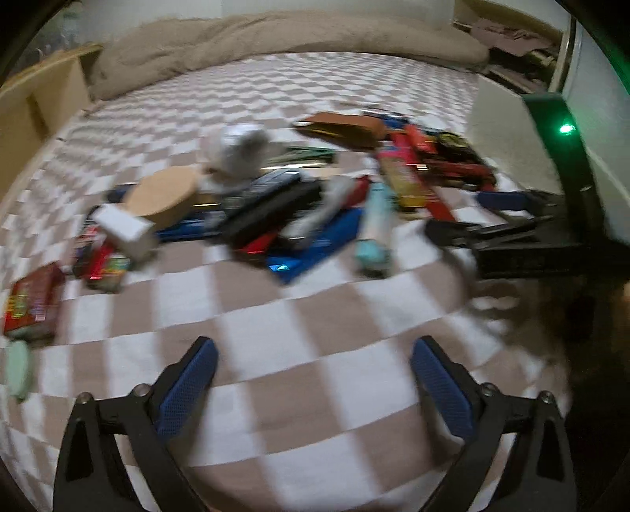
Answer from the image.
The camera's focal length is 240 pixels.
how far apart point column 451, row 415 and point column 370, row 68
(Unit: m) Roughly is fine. 0.78m.
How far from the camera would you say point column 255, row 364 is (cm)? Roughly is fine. 11cm.
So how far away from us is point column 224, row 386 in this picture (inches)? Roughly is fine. 4in.
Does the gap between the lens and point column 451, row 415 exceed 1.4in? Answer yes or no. Yes.
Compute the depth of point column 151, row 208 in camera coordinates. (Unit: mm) 139mm.
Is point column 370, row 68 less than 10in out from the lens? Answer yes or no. No.
